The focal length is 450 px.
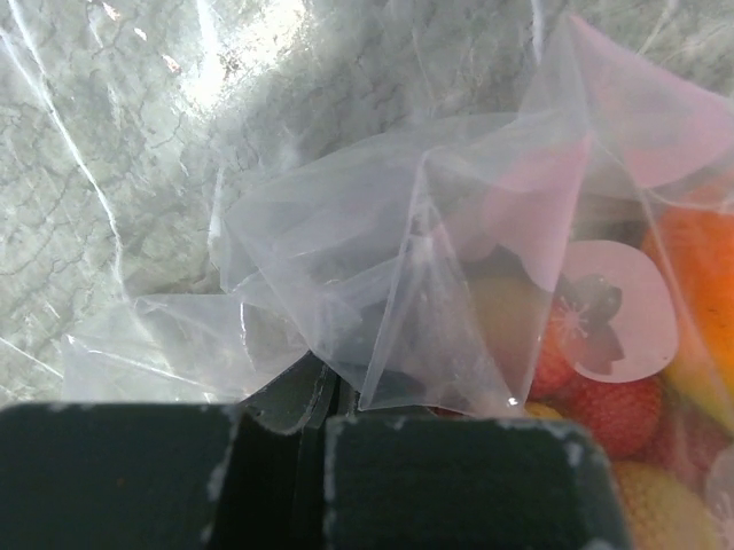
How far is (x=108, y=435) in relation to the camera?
3.2 cm

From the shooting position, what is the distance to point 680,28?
0.106m

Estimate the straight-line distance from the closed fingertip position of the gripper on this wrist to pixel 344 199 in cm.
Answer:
4.5

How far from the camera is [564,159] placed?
0.403 ft

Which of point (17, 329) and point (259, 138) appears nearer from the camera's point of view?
point (259, 138)

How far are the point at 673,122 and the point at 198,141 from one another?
127 mm

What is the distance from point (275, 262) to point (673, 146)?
0.117 meters

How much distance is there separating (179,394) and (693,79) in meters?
0.188

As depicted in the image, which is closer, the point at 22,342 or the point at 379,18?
the point at 379,18

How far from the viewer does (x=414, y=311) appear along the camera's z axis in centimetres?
13.9

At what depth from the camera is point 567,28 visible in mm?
105

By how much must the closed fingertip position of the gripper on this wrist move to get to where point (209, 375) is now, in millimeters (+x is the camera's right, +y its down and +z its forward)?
(-51, 18, 13)

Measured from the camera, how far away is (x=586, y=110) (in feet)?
0.382

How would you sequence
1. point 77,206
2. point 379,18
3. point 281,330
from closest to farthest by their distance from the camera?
point 379,18 < point 77,206 < point 281,330

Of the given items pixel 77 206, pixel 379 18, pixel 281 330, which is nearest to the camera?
pixel 379 18

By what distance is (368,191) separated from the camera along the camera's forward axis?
127 millimetres

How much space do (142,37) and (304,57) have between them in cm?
3.9

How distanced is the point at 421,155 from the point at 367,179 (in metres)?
0.016

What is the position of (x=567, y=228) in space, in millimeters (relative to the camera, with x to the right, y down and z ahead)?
(59, -15, 132)

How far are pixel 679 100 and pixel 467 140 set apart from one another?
0.055 metres

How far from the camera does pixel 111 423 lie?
33mm

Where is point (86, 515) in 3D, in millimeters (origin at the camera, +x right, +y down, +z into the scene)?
(-18, 16, 29)

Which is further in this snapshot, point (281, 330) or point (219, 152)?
point (281, 330)

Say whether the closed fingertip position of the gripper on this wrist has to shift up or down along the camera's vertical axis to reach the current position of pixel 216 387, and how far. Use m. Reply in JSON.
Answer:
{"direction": "down", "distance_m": 0.023}

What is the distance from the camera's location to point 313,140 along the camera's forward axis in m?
0.119

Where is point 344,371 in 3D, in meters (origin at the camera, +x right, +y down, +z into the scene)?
(-0.005, 0.021, 0.099)

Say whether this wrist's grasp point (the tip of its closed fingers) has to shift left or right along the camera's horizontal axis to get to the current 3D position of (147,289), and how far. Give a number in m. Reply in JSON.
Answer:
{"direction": "left", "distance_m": 0.064}
